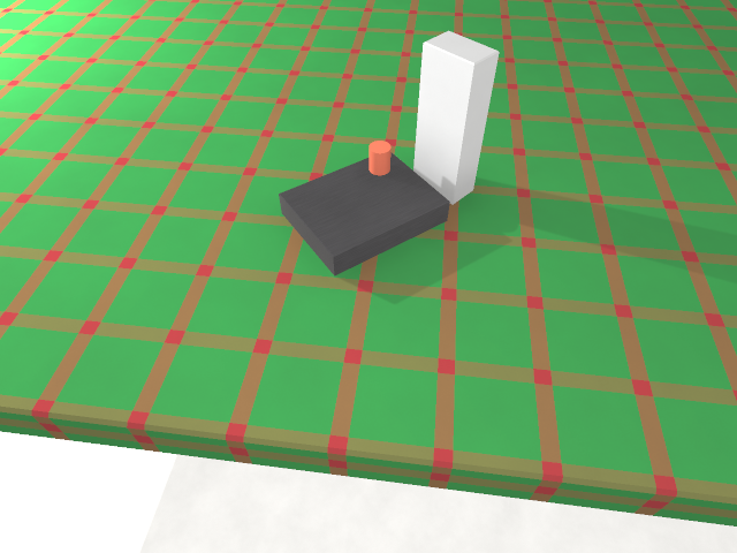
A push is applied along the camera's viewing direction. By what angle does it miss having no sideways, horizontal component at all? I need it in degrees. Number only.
41
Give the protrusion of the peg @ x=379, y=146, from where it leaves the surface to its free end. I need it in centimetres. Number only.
2
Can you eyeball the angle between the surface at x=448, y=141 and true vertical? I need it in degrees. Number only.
0
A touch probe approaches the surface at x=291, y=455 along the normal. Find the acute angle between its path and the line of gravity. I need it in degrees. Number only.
90
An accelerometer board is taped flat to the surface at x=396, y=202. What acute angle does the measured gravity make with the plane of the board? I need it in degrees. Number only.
90
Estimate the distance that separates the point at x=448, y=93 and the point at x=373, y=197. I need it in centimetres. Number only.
8
